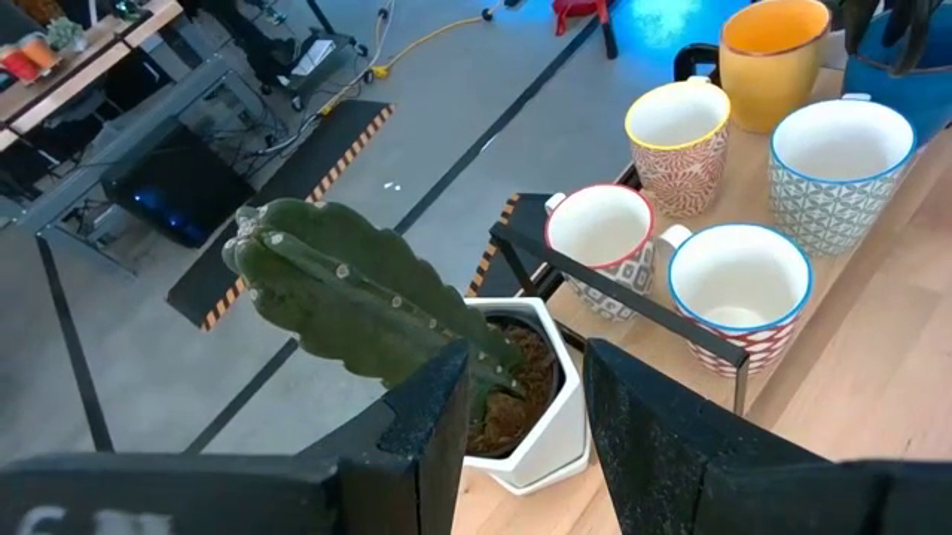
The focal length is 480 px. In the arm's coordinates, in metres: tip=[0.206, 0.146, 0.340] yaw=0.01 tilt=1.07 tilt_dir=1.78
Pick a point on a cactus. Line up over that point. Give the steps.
Cactus: at (342, 284)
Where the gripper would land: below the picture
Error right in the picture ≈ -0.087 m
Error up in the picture ≈ 0.072 m
Picture right, in the arm's axes = (cos(yaw), sin(yaw)) = (cos(0.01), sin(0.01)) = (1.000, 0.010)
Picture up, in the arm's axes = (-sin(yaw), cos(yaw)) = (-0.010, 1.000)
Move = error right × picture right + error up × picture up = -0.087 × (1.000, 0.010) + 0.072 × (-0.010, 1.000) = (-0.088, 0.071) m
Goal = tip + move = (0.206, 0.146) + (-0.088, 0.071) = (0.118, 0.217) m
Length of the move = √((-0.088)² + 0.071²) = 0.113 m
Lined up to begin with (within 0.02 m)? 0.113 ≥ 0.02, so no
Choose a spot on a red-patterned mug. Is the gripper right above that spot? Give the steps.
Red-patterned mug: at (738, 268)
Where the gripper would land: below the picture
Error right in the picture ≈ 0.107 m
Error up in the picture ≈ 0.167 m
Picture right, in the arm's axes = (cos(yaw), sin(yaw)) = (cos(0.01), sin(0.01)) = (1.000, 0.010)
Picture up, in the arm's axes = (-sin(yaw), cos(yaw)) = (-0.010, 1.000)
Move = error right × picture right + error up × picture up = 0.107 × (1.000, 0.010) + 0.167 × (-0.010, 1.000) = (0.105, 0.168) m
Goal = tip + move = (0.206, 0.146) + (0.105, 0.168) = (0.311, 0.314) m
Length of the move = √(0.105² + 0.168²) = 0.198 m
Lined up (within 0.02 m)? 0.198 ≥ 0.02, so no
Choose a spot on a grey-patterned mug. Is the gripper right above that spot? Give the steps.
Grey-patterned mug: at (600, 223)
Where the gripper would land: below the picture
Error right in the picture ≈ 0.019 m
Error up in the picture ≈ 0.235 m
Picture right, in the arm's axes = (cos(yaw), sin(yaw)) = (cos(0.01), sin(0.01)) = (1.000, 0.010)
Picture up, in the arm's axes = (-sin(yaw), cos(yaw)) = (-0.010, 1.000)
Move = error right × picture right + error up × picture up = 0.019 × (1.000, 0.010) + 0.235 × (-0.010, 1.000) = (0.017, 0.235) m
Goal = tip + move = (0.206, 0.146) + (0.017, 0.235) = (0.223, 0.381) m
Length of the move = √(0.017² + 0.235²) = 0.236 m
Lined up (within 0.02 m)? 0.236 ≥ 0.02, so no
